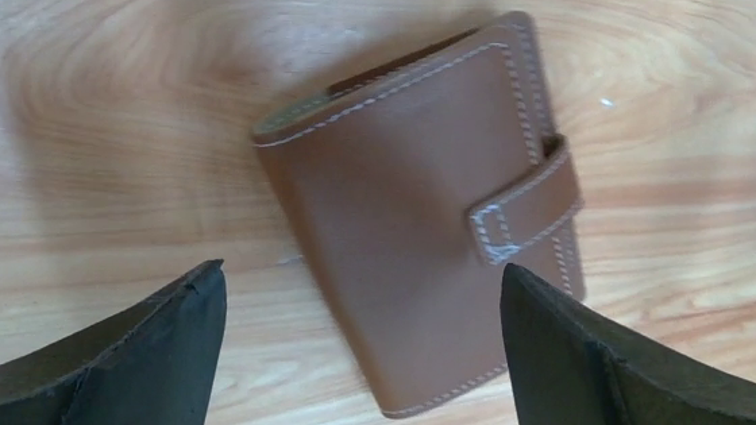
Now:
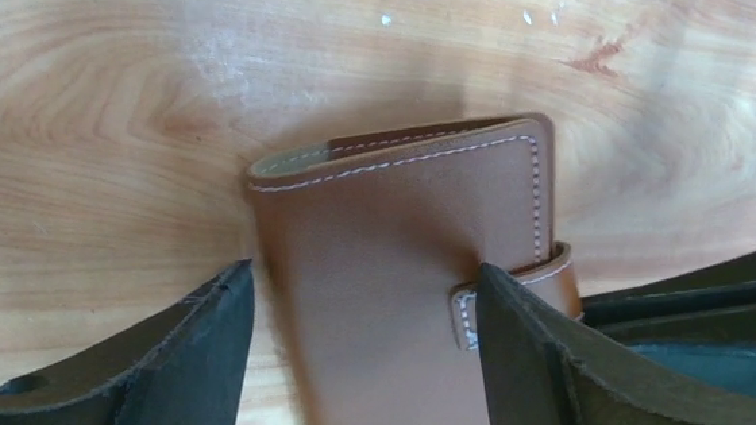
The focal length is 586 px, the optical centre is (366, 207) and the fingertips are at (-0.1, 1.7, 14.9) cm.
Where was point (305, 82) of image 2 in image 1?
[348, 21]
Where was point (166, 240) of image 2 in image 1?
[234, 179]
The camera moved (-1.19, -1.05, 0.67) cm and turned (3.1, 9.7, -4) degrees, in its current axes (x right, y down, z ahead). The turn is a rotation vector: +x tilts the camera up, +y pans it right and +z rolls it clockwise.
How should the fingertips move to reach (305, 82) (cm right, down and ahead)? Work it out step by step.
Match in image 1: (348, 21)
Lens distortion: small
With the camera's turn undone = (348, 21) rotated by (-3.1, -9.7, 4) degrees = (260, 48)
Disparity in x = 260 - 305 = -45 px
Pixels from centre = 260 - 366 = -106 px
Depth = (focal length × move right - pixels from centre × move ahead) / disparity = (586 × (-1.19) - (-106) × 0.67) / (-45) = (-697.34 - (-71.02)) / (-45) = -626.32 / (-45) = 13.9 cm
Right of the camera = (x - centre x) × depth / focal length = (305 - 366) × 13.9 / 586 = -1.4 cm
Down from the camera = (y - centre y) × depth / focal length = (82 - 207) × 13.9 / 586 = -3.0 cm
From the fingertips = (right, down, depth) - fingertips = (-1.4, -3.0, 13.9) - (-0.1, 1.7, 14.9) = (-1.3, -4.7, -1.0) cm
Would the fingertips close on that exact spot? no
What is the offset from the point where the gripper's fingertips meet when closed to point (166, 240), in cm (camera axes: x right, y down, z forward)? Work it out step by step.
Match in image 1: (234, 179)
Lens distortion: small
With the camera's turn undone = (234, 179) rotated by (-3.1, -9.7, 4) degrees = (126, 197)
Disparity in y = 197 - 240 = -43 px
Pixels from centre = 197 - 207 = -10 px
Depth = (focal length × move down - pixels from centre × move ahead) / disparity = (586 × (-1.05) - (-10) × 0.67) / (-43) = (-615.3 - (-6.7)) / (-43) = -608.6 / (-43) = 14.2 cm
Right of the camera = (x - centre x) × depth / focal length = (166 - 366) × 14.2 / 586 = -4.8 cm
Down from the camera = (y - centre y) × depth / focal length = (240 - 207) × 14.2 / 586 = 0.8 cm
From the fingertips = (right, down, depth) - fingertips = (-4.8, 0.8, 14.2) - (-0.1, 1.7, 14.9) = (-4.7, -0.9, -0.7) cm
Would the fingertips close on that exact spot? maybe
